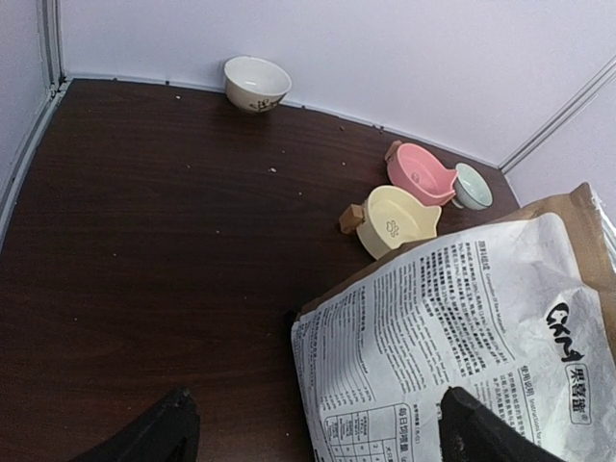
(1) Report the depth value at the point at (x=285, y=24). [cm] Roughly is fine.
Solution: About 46 cm.
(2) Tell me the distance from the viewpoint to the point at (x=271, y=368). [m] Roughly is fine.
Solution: About 0.33 m.
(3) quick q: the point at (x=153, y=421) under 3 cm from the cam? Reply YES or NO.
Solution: NO.
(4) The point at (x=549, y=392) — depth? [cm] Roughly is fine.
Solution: About 14 cm.
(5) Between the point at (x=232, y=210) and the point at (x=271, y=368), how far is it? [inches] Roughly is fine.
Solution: About 8 in.
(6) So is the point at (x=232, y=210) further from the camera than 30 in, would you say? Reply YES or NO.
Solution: NO.
